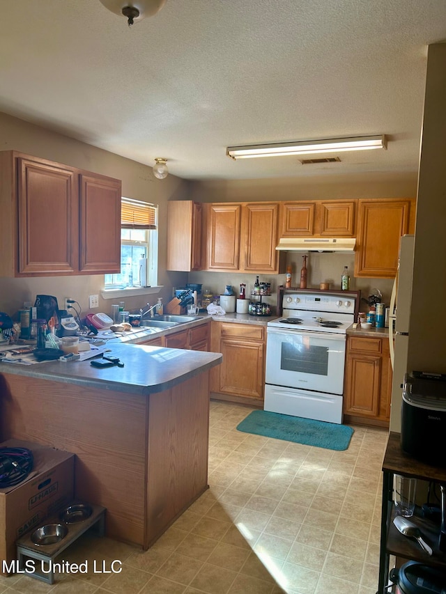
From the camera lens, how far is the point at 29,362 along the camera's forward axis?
253cm

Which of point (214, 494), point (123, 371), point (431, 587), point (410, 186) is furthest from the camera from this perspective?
point (410, 186)

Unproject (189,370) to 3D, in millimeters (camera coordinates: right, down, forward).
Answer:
(-189, 413, 2430)

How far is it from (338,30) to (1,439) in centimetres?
280

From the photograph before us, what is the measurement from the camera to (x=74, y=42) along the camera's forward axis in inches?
76.1

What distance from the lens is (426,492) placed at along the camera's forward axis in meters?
2.01

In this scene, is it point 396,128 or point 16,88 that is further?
point 396,128

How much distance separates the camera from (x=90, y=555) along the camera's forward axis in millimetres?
2207

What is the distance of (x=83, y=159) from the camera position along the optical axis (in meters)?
3.62

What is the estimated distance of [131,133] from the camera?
330 centimetres

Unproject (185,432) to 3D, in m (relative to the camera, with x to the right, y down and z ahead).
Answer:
(-0.23, 0.82, 2.62)

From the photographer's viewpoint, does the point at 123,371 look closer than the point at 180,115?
Yes

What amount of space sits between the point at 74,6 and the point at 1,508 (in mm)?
2188

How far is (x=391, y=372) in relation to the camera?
12.9 ft

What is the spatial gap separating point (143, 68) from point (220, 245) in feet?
9.16

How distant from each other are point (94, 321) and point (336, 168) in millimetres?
2710

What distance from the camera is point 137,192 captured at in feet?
14.3

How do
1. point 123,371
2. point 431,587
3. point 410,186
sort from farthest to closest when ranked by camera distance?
1. point 410,186
2. point 123,371
3. point 431,587

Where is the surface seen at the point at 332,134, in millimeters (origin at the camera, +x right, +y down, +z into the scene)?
(793, -1185, 3158)

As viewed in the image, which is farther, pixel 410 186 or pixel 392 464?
pixel 410 186

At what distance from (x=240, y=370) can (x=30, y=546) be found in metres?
2.79

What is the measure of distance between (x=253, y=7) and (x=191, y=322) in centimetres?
296

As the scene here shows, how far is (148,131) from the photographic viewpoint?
323 centimetres
